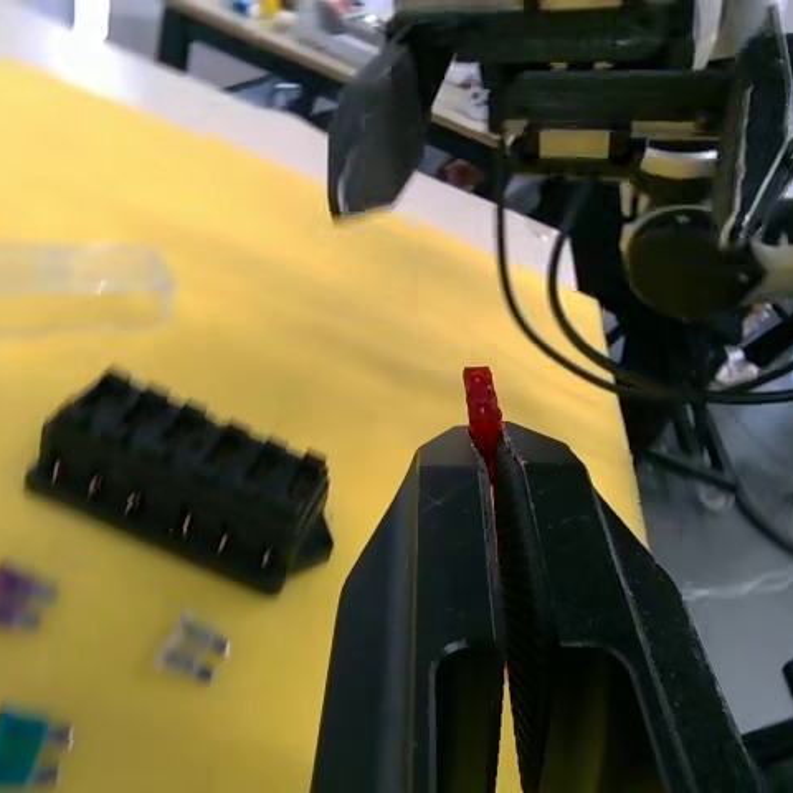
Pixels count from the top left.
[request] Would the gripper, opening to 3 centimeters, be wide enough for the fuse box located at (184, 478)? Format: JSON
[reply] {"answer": false}
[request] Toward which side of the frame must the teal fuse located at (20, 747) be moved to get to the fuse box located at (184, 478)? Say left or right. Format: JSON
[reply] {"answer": "right"}
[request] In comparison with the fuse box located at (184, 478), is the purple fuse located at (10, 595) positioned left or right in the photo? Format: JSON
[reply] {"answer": "left"}
